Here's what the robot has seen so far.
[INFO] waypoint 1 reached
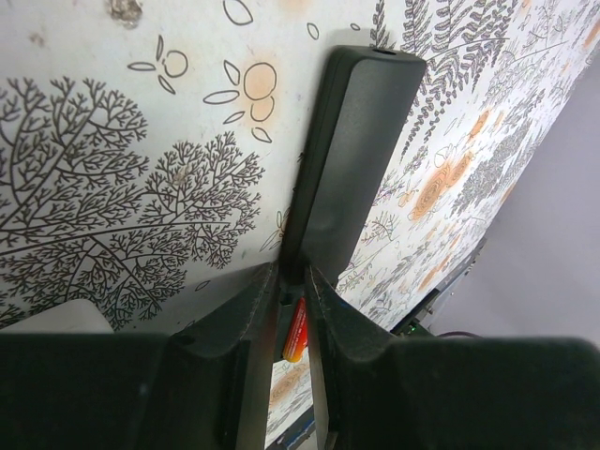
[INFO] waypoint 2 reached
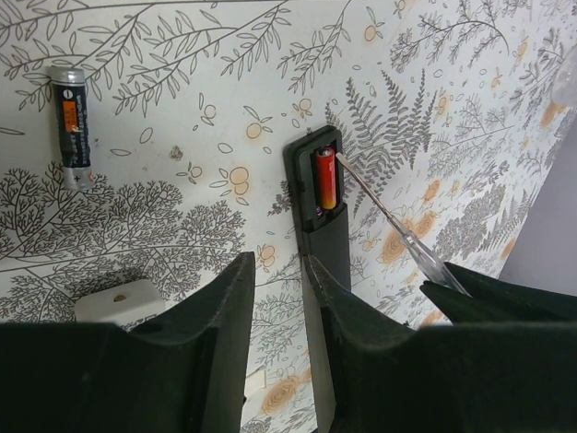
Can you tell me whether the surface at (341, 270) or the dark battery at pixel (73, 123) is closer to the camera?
Should be the dark battery at pixel (73, 123).
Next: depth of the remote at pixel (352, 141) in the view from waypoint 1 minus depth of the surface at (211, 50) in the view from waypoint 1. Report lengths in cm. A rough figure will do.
About 4 centimetres further away.
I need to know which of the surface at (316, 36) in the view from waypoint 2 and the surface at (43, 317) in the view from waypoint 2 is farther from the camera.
Looks like the surface at (316, 36) in the view from waypoint 2.
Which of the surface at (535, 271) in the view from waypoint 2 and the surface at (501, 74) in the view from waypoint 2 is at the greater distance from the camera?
The surface at (535, 271) in the view from waypoint 2 is deeper.
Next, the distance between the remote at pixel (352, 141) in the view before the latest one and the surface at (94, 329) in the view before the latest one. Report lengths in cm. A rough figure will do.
9 centimetres or so.
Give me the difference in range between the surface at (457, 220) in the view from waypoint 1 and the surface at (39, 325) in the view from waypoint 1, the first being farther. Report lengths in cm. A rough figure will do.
Estimated 31 centimetres.
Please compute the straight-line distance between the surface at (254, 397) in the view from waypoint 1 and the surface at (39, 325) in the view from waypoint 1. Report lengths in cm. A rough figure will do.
Roughly 5 centimetres.
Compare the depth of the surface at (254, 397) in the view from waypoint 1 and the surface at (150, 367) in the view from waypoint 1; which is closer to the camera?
The closer one is the surface at (150, 367) in the view from waypoint 1.
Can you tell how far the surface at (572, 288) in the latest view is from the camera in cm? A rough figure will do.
Maybe 60 centimetres.
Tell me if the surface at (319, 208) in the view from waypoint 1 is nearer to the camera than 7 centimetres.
No
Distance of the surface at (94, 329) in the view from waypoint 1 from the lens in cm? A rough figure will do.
Approximately 8 centimetres.
